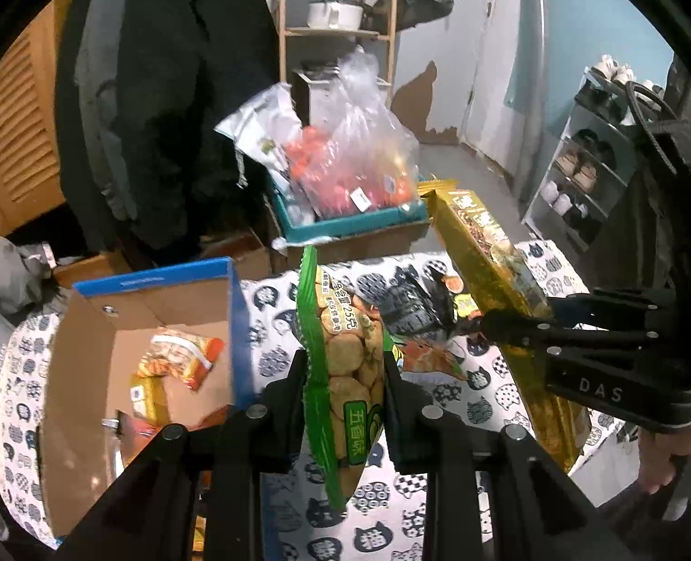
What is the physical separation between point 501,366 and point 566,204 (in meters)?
1.034

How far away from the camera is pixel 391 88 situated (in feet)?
2.072

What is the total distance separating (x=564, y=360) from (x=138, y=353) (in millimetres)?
427

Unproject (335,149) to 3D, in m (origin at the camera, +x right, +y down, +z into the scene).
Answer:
(-0.016, -0.218, 0.434)

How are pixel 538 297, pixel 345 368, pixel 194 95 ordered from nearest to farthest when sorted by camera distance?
1. pixel 345 368
2. pixel 538 297
3. pixel 194 95

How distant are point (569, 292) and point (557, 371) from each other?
48.9 cm

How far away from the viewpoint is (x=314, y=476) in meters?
0.227

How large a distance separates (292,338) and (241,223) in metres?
0.554

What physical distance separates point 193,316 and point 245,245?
1.554ft

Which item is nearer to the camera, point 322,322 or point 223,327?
point 322,322

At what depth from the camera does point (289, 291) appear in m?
0.364

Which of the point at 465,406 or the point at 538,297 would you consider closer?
the point at 538,297

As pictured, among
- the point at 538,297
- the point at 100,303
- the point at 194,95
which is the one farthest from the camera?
the point at 194,95

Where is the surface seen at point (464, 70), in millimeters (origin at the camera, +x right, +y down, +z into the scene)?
(745, -1318, 1279)

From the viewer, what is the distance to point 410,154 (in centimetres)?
55.1

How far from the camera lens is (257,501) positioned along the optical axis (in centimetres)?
4.7

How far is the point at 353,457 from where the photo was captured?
0.289 feet

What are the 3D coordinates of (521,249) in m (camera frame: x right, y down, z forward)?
(0.343, -0.063, 0.472)

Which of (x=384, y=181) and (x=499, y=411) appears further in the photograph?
(x=384, y=181)

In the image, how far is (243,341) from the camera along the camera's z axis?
270 mm

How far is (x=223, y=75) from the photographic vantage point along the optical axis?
0.384 metres

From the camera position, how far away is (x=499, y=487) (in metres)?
0.052

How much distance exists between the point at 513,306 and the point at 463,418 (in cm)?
22.3
